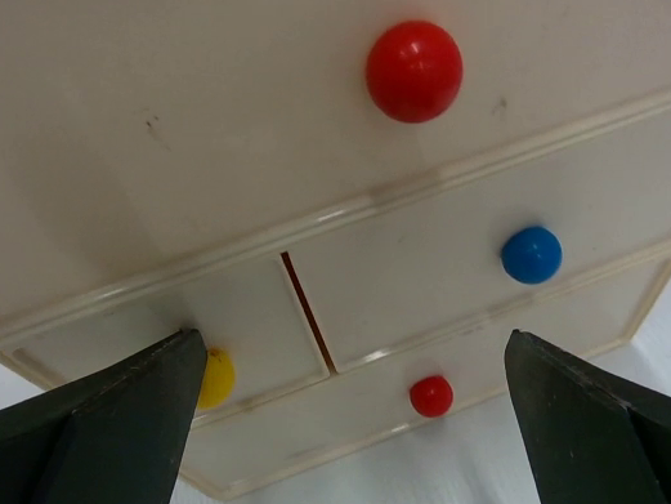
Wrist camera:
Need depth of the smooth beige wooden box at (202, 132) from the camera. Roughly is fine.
roughly 10 cm
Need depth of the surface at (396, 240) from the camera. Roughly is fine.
roughly 14 cm
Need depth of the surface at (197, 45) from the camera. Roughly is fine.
roughly 9 cm
